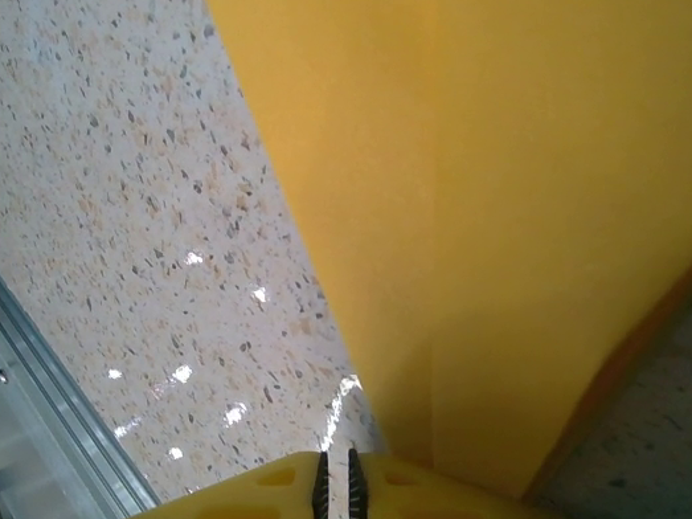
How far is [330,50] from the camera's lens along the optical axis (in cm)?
7.4

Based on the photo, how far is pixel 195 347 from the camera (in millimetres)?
131

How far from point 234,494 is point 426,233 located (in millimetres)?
45

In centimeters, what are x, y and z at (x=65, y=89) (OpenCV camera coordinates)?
(-7.5, -4.5, 13.7)

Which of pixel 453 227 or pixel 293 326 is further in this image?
pixel 293 326

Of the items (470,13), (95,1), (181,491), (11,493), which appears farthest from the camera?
(11,493)

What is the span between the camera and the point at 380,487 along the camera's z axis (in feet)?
0.238

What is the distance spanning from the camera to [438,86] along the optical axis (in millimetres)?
64

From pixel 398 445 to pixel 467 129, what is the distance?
53 mm

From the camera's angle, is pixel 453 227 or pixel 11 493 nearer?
pixel 453 227

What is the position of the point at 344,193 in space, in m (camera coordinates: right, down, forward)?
(0.000, -0.010, 0.079)

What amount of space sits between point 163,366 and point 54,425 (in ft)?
0.606

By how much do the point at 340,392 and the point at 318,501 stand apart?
2.3 centimetres

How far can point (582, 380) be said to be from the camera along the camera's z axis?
0.199ft

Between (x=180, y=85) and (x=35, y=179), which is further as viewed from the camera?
(x=35, y=179)

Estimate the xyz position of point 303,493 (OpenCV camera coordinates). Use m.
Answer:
(-0.006, 0.033, 0.070)

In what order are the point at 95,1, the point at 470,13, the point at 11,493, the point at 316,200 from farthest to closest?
1. the point at 11,493
2. the point at 95,1
3. the point at 316,200
4. the point at 470,13

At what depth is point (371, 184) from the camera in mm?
75

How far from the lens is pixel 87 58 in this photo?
0.406ft

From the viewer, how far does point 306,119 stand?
0.080 metres

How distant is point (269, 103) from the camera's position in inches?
3.33
